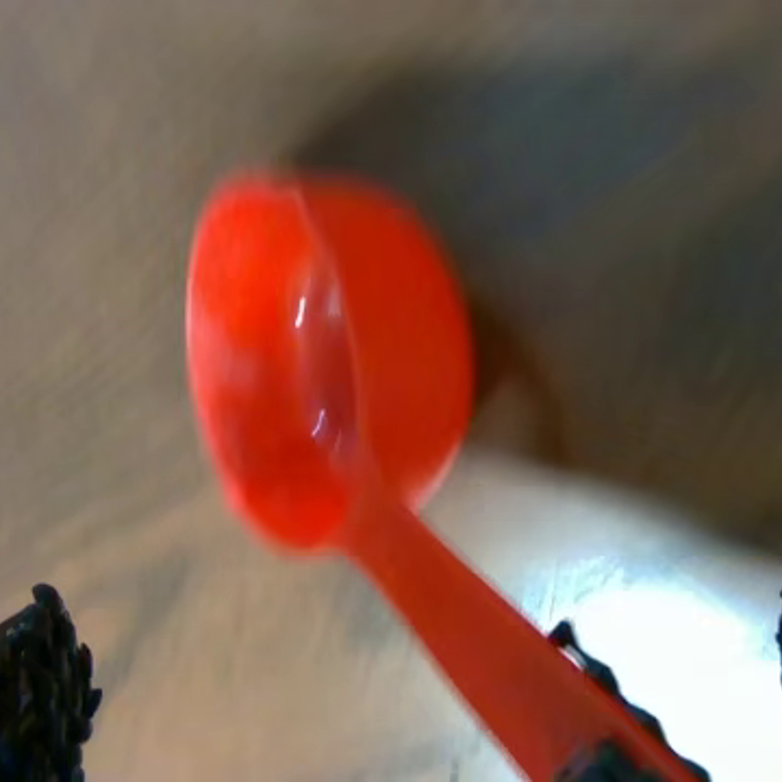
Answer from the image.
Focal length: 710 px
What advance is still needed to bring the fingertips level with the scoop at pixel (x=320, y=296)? I'd say 6.0 centimeters.
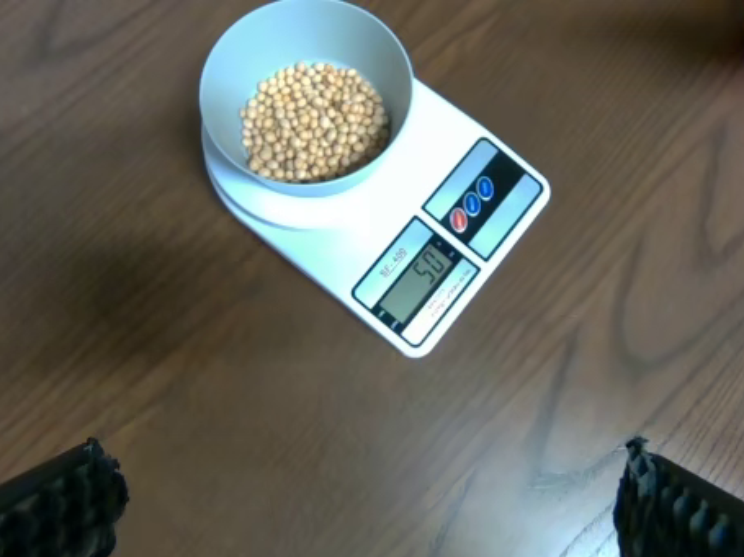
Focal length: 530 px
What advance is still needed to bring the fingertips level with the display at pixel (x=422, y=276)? I'd say 24.0 centimeters.
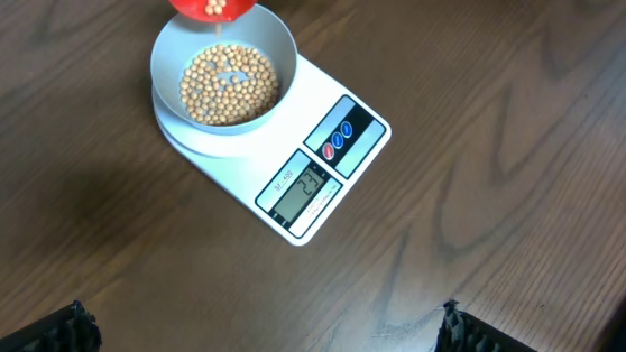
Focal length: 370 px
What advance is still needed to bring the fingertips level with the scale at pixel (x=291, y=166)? I'd say 25.1 centimeters.
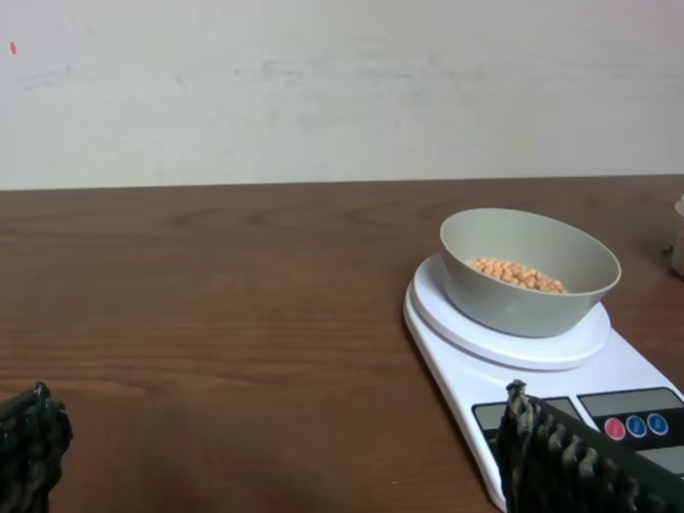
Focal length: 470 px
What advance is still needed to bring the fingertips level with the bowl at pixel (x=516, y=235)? I'd say 27.4 centimeters.
